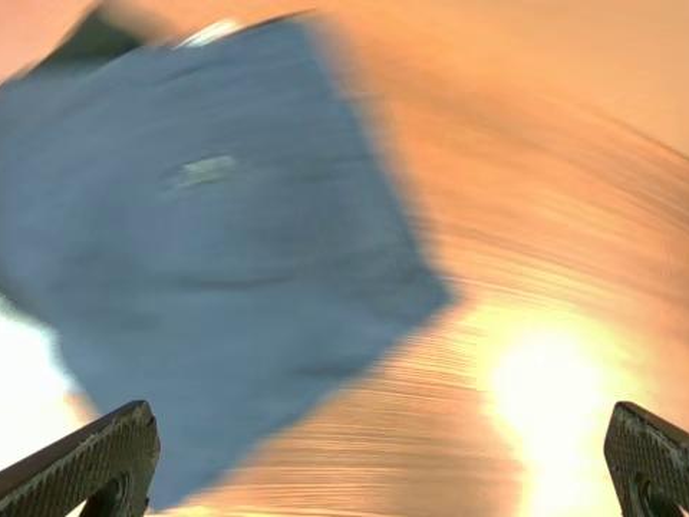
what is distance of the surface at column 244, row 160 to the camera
10.8 inches.
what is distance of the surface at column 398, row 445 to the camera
16.4 inches.
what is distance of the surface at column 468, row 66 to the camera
20.5 inches.
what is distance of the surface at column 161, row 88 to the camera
10.8 inches.
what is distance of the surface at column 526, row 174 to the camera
20.6 inches.
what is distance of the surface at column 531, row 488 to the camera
18.0 inches.
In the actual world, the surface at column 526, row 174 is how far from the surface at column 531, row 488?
13.4 inches.
